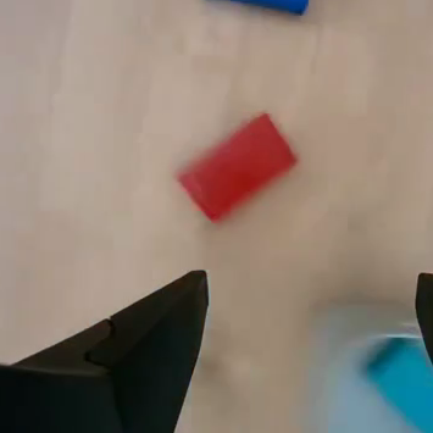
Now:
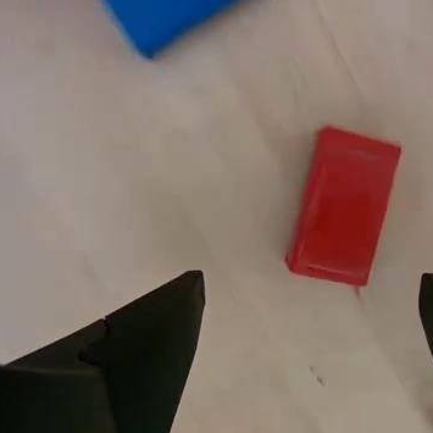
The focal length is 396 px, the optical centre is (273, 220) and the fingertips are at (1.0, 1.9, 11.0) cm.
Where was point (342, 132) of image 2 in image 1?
[271, 124]
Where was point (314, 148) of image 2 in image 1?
[250, 120]
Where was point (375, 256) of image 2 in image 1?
[231, 210]
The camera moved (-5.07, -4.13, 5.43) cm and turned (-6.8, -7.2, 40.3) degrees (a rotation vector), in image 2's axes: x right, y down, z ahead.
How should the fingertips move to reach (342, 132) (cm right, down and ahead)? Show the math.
Match in image 1: (271, 124)
Lens distortion: small
With the camera's turn undone = (271, 124) rotated by (6.8, 7.2, -40.3) degrees = (238, 85)
Shift in x = 238 − 342 = -104 px
Pixels from centre = 238 − 273 = -35 px
Depth = (focal length × move right − pixels from centre × move ahead) ÷ shift = (396 × (-5.07) − (-35) × 5.43) ÷ (-104) = (-2007.72 − (-190.05)) ÷ (-104) = -1817.67 ÷ (-104) = 17.5 cm
Right of the camera = (x − centre x) × depth ÷ focal length = (342 − 273) × 17.5 ÷ 396 = 3.0 cm
Down from the camera = (y − centre y) × depth ÷ focal length = (132 − 220) × 17.5 ÷ 396 = -3.9 cm
From the fingertips = (right, down, depth) − fingertips = (3.0, -3.9, 17.5) − (1.0, 1.9, 11.0) = (2.0, -5.8, 6.5) cm
If I closed now, would that point be between the fingertips? no
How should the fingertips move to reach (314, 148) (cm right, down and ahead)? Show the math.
Match in image 1: (250, 120)
Lens distortion: small
With the camera's turn undone = (250, 120) rotated by (6.8, 7.2, -40.3) degrees = (219, 97)
Shift in x = 219 − 314 = -95 px
Pixels from centre = 219 − 273 = -54 px
Depth = (focal length × move right − pixels from centre × move ahead) ÷ shift = (396 × (-5.07) − (-54) × 5.43) ÷ (-95) = (-2007.72 − (-293.22)) ÷ (-95) = -1714.5 ÷ (-95) = 18.0 cm
Right of the camera = (x − centre x) × depth ÷ focal length = (314 − 273) × 18.0 ÷ 396 = 1.9 cm
Down from the camera = (y − centre y) × depth ÷ focal length = (148 − 220) × 18.0 ÷ 396 = -3.3 cm
From the fingertips = (right, down, depth) − fingertips = (1.9, -3.3, 18.0) − (1.0, 1.9, 11.0) = (0.9, -5.2, 7.0) cm
If I closed now, would that point be between the fingertips? no
